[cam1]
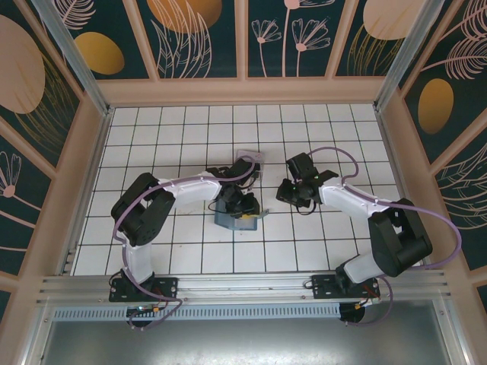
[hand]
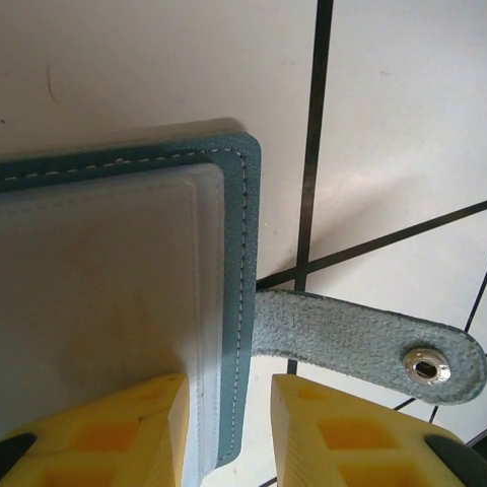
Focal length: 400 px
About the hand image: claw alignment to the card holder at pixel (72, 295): Left 3cm; up 3cm
